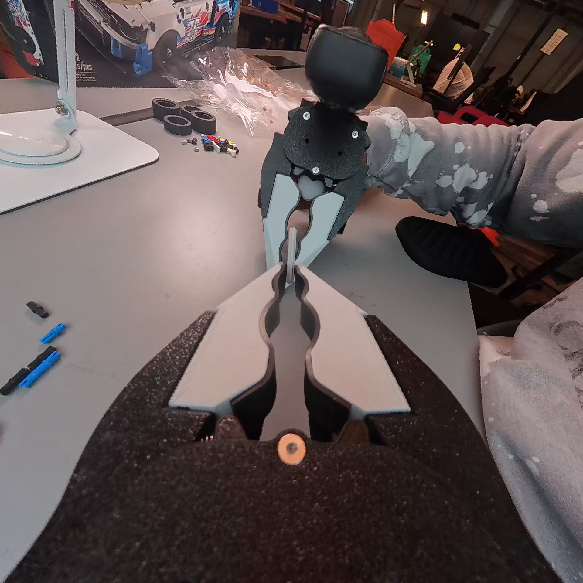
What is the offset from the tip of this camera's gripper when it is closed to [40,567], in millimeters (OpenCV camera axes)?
(-41, 60, -113)

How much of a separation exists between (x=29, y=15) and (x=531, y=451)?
76.6cm

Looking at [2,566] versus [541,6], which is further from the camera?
[541,6]

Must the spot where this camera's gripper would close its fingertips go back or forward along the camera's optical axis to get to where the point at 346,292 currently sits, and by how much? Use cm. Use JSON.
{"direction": "forward", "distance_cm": 13.0}

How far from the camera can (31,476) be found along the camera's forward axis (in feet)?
0.420

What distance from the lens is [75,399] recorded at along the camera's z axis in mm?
153

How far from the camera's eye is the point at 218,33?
537 millimetres

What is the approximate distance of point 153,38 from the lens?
454mm

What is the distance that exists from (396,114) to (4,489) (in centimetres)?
44.1

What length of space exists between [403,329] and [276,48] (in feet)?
15.556

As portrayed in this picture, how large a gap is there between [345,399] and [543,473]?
220mm

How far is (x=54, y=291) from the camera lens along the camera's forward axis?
0.629 feet

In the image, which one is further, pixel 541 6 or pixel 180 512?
pixel 541 6

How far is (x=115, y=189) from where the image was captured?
28.4 centimetres

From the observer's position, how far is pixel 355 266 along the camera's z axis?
0.318 m

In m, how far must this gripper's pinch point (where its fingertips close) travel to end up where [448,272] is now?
0.304

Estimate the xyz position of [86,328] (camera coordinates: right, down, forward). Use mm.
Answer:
(-151, 27, 181)

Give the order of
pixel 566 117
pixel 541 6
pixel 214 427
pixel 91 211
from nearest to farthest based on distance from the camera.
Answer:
pixel 214 427 → pixel 91 211 → pixel 566 117 → pixel 541 6

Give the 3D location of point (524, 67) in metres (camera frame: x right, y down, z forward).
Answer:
(4.091, -3.936, 4.299)

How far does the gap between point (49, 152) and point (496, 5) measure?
24.063ft

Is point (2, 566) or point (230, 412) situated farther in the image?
point (2, 566)

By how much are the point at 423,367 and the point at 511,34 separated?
285.11 inches

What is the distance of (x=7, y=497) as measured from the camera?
0.398 feet

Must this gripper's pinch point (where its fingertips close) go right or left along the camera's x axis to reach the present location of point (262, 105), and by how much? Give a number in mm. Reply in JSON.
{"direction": "left", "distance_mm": 63}

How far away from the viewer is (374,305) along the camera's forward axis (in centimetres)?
28.2

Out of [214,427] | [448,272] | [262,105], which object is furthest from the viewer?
[262,105]

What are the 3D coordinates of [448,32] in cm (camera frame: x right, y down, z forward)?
(267.8, -442.4, 418.5)
